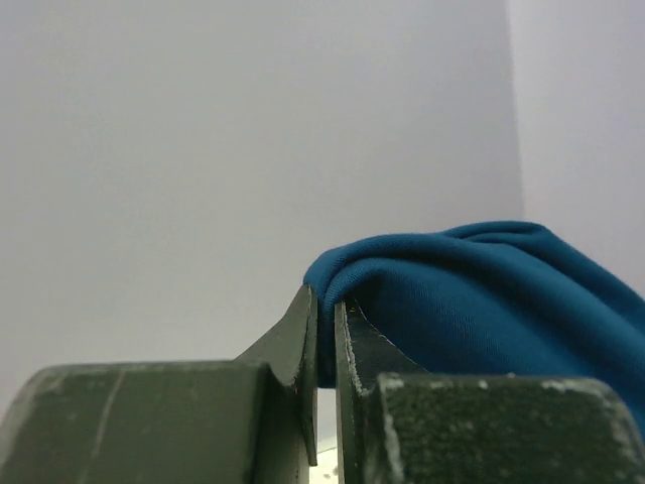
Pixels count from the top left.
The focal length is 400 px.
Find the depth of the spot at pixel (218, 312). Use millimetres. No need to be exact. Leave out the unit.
538
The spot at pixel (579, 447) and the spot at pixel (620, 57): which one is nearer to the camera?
spot at pixel (579, 447)
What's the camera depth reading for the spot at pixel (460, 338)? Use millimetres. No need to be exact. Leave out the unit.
139
